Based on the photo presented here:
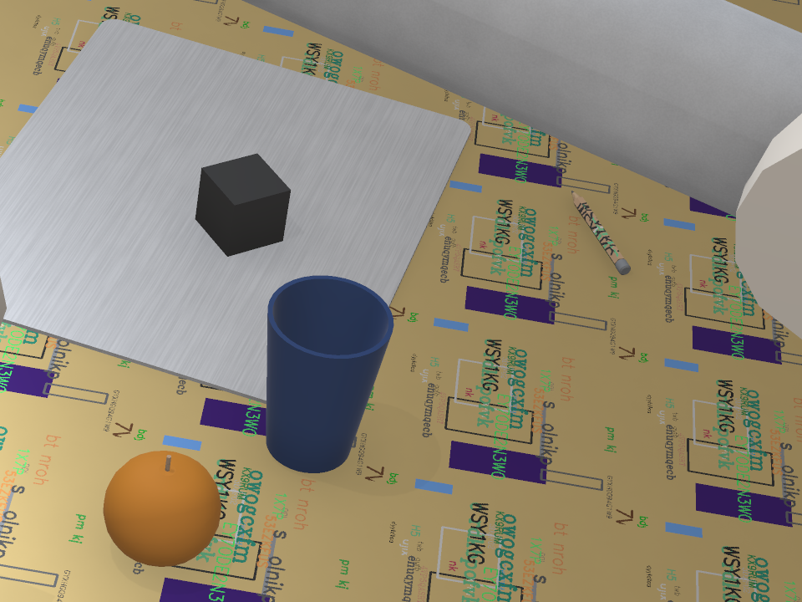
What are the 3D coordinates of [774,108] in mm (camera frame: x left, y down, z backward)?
(-135, -69, -833)

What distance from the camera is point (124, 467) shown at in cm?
126.4

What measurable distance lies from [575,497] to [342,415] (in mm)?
156

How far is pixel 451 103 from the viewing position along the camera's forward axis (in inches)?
65.82

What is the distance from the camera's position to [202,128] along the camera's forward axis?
1596 millimetres

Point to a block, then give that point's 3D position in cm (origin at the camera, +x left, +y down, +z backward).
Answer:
(242, 204), at (10.1, -6.1, -147.0)

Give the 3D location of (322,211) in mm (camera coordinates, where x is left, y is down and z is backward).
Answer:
(52, -60, -1546)

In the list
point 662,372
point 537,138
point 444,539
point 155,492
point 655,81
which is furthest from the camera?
point 537,138

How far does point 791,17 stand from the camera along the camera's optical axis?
1837 mm

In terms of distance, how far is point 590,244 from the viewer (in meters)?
1.57

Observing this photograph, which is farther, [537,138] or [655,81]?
[537,138]

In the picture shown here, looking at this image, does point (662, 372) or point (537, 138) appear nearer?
point (662, 372)

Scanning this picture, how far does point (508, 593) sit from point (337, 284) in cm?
20.2

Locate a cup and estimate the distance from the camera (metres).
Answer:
(318,383), 1.296 metres

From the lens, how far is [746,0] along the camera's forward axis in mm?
1847

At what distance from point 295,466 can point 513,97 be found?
0.53 meters

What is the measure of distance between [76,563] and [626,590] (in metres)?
0.31

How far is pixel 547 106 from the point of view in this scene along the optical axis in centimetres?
85.8

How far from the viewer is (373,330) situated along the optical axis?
4.378 ft
